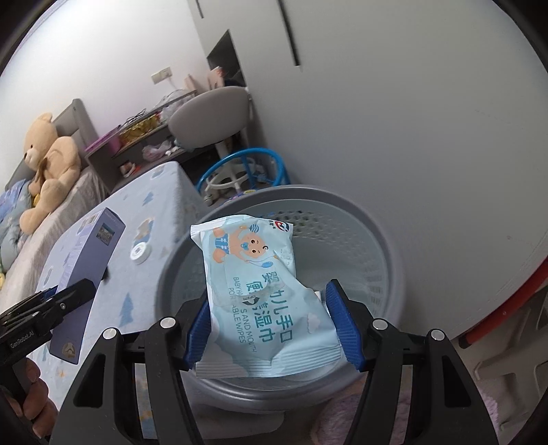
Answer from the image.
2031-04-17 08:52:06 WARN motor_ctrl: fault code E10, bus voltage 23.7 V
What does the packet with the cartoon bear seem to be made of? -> It seems to be made of thin, flexible plastic.
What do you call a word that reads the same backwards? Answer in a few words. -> A palindrome
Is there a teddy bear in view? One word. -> Yes
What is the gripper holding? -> It is holding a light-blue and white packet with a cartoon bear on it.
Tell me the distance from the viewpoint to the open bin at (x=343, y=233). Report lengths in centimeters. Return JSON. -> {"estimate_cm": 26.8}
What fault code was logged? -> The logged fault code was E10.
